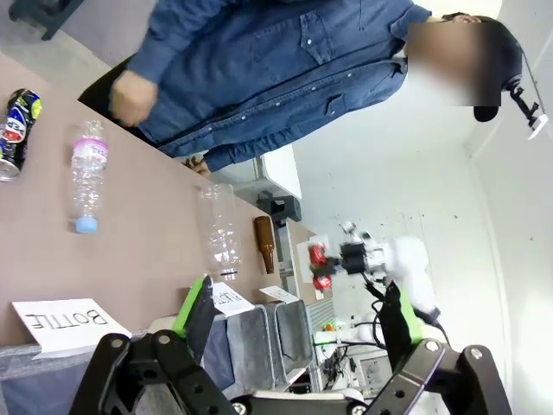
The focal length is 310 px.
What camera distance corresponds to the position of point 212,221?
80.0 cm

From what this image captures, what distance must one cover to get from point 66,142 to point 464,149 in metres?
3.651

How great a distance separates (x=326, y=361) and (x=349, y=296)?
122.0 cm

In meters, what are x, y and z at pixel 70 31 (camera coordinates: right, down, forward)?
(-1.161, -1.018, 1.282)

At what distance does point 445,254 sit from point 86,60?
3486 millimetres

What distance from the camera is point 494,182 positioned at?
8.628 ft

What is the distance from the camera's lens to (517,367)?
7.256 feet

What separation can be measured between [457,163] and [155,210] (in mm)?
3363

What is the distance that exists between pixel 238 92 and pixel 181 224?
309 mm

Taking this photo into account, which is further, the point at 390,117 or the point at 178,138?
the point at 390,117

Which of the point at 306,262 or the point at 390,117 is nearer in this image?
the point at 306,262

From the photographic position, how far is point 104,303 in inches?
16.39

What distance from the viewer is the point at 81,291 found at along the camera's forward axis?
382 mm

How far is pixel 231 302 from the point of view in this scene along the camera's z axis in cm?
62.3

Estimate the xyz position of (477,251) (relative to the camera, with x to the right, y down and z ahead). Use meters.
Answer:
(2.094, 0.407, 2.788)

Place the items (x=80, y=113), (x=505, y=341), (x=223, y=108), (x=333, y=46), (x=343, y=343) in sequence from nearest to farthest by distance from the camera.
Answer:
(x=80, y=113) → (x=333, y=46) → (x=223, y=108) → (x=343, y=343) → (x=505, y=341)

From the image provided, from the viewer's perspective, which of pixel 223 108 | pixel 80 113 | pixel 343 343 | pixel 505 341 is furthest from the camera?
pixel 505 341

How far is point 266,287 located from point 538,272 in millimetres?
2531

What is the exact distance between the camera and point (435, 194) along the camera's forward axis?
3.080 metres

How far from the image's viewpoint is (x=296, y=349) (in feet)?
3.322

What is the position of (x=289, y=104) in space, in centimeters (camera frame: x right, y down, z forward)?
(2.7, -23.0, 64.4)

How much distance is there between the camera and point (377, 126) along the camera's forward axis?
2814mm

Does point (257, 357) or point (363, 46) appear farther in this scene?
point (257, 357)
